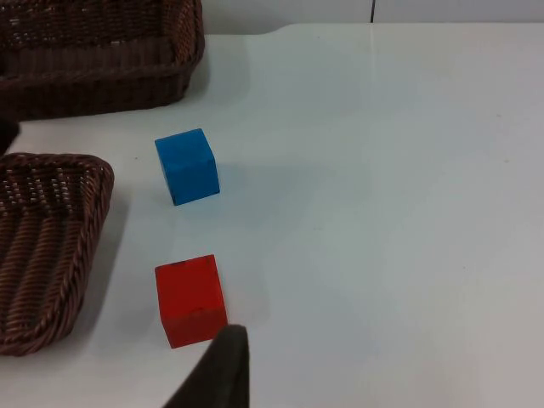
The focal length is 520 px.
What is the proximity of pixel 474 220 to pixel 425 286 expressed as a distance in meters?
0.09

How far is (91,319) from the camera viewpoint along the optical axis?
1.439ft

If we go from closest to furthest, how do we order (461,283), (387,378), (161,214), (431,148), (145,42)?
1. (387,378)
2. (461,283)
3. (161,214)
4. (431,148)
5. (145,42)

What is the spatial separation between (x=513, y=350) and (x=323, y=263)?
16.5cm

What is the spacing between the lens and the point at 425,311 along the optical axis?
0.43m

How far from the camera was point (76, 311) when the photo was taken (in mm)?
395

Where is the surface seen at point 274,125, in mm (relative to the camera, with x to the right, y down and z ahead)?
(3, -107, 591)

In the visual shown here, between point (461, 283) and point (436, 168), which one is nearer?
point (461, 283)

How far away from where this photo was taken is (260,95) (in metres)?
0.63

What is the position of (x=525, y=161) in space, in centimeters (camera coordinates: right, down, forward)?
(26.2, -5.9, 53.8)

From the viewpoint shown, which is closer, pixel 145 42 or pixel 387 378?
pixel 387 378

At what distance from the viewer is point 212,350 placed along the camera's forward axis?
101mm

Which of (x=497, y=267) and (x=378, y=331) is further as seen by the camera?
(x=497, y=267)

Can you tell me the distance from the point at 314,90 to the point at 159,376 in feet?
1.26

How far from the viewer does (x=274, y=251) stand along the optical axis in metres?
0.48

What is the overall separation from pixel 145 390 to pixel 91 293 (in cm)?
10.7

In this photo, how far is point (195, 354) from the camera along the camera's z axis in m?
0.41

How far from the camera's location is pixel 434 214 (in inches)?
19.57

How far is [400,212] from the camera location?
0.50m

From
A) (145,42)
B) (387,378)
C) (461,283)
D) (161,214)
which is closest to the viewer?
(387,378)

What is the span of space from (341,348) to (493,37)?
0.50 metres

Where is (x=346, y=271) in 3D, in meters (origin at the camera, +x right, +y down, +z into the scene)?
(0.067, 0.047, 0.458)

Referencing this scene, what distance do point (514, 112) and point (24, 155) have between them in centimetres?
51.5
